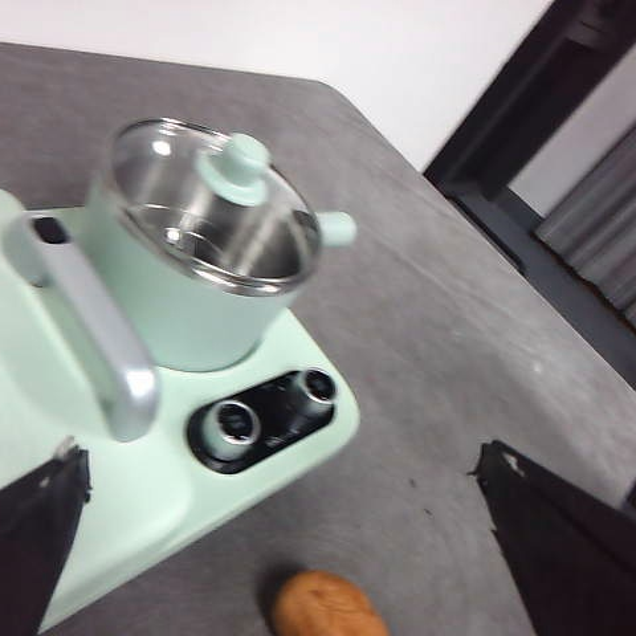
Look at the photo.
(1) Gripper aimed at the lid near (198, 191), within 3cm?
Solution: nope
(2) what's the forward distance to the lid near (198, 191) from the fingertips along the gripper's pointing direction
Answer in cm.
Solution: 28.7
